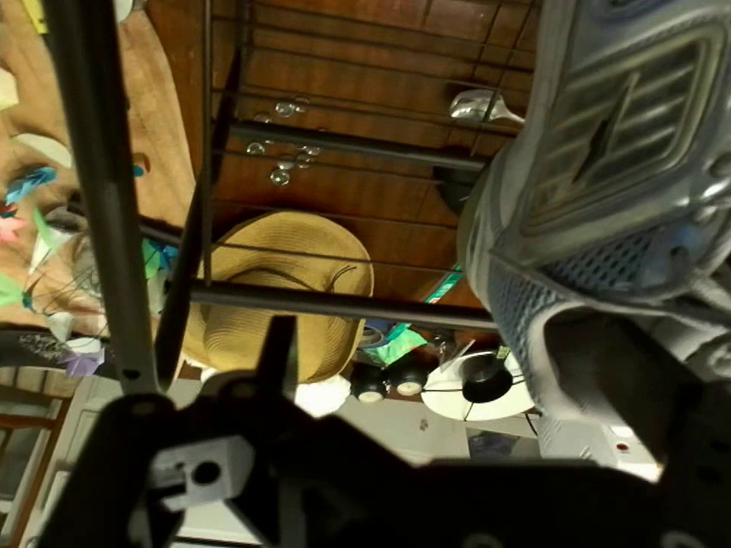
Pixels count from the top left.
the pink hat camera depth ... Not in the image.
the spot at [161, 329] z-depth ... 289 millimeters.
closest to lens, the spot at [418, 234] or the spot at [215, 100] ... The spot at [215, 100].
